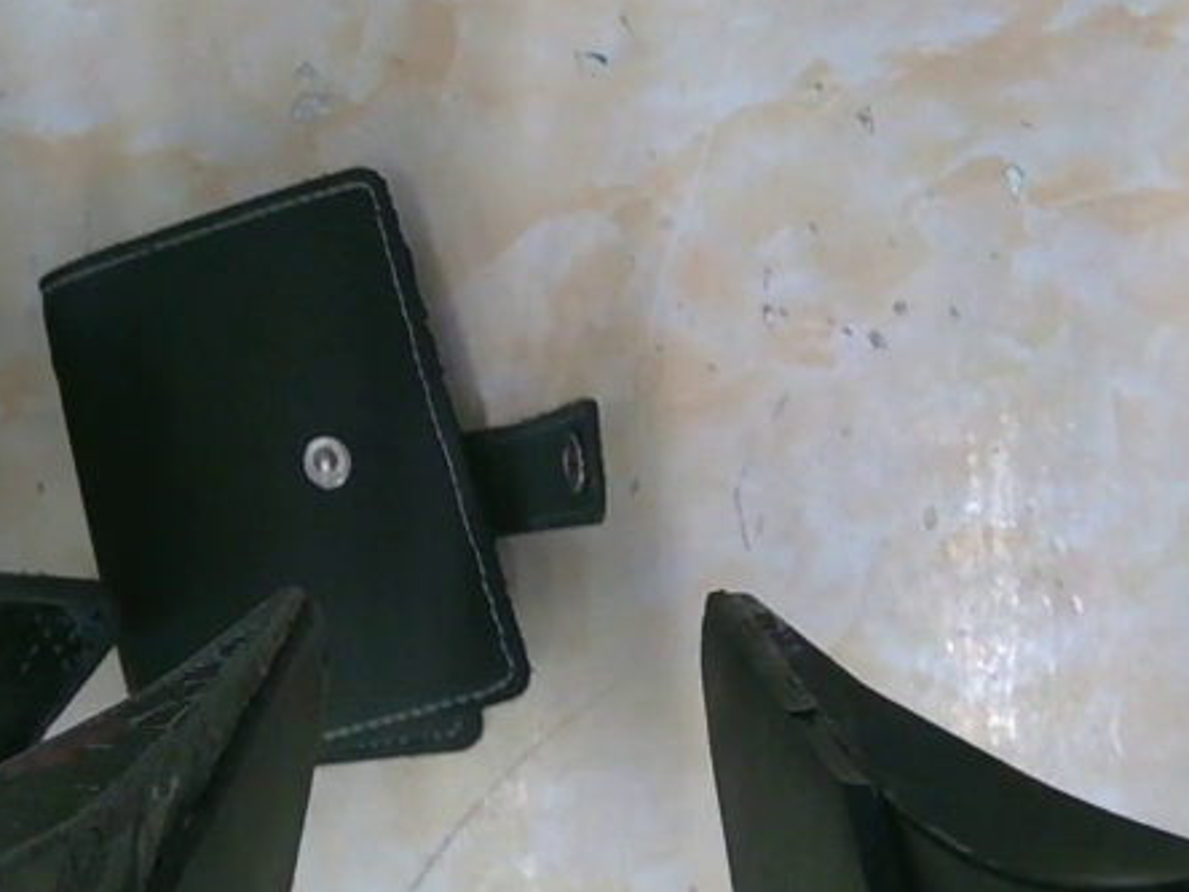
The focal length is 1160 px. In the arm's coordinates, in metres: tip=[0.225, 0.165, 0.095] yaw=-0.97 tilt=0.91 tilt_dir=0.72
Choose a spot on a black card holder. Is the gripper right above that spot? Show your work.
Black card holder: at (285, 470)
Spot straight below the gripper: (586, 567)
Error right in the image ≈ -0.055 m
Error up in the image ≈ 0.018 m
Image right, in the arm's axes = (cos(yaw), sin(yaw)) = (cos(-0.97), sin(-0.97)) = (0.565, -0.825)
Image up, in the arm's axes = (-sin(yaw), cos(yaw)) = (0.825, 0.565)
Move = error right × image right + error up × image up = -0.055 × (0.565, -0.825) + 0.018 × (0.825, 0.565) = (-0.016, 0.056) m
Target = tip + move = (0.225, 0.165) + (-0.016, 0.056) = (0.209, 0.221) m
Distance to move = √((-0.016)² + 0.056²) = 0.058 m
Lined up (within 0.02 m)? 0.058 ≥ 0.02, so no
